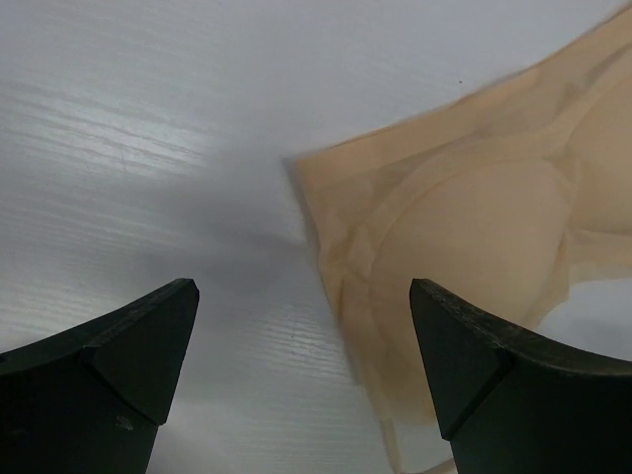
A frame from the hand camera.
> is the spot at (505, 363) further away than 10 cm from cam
No
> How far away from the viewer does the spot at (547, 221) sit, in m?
0.228 m
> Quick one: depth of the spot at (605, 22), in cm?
21.8 cm
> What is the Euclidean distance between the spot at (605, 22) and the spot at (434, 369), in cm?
22.4 cm
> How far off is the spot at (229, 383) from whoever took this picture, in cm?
19.4 cm
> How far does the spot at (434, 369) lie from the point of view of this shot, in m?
0.123 m
